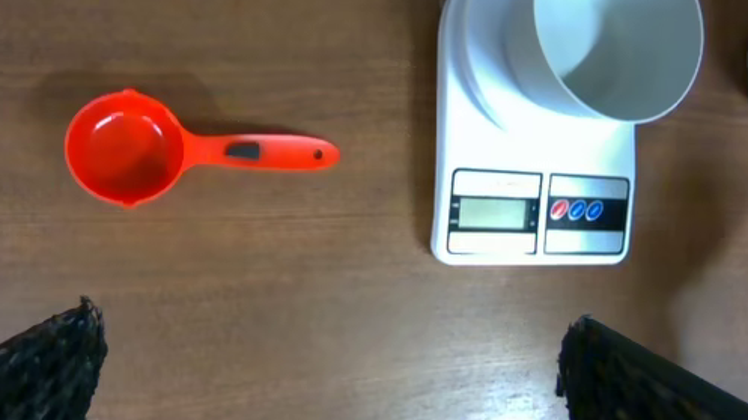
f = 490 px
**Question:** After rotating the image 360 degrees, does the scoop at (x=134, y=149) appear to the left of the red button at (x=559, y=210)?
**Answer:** yes

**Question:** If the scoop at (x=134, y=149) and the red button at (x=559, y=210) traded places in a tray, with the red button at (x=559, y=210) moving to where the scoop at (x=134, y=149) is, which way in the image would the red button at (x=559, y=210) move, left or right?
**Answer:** left

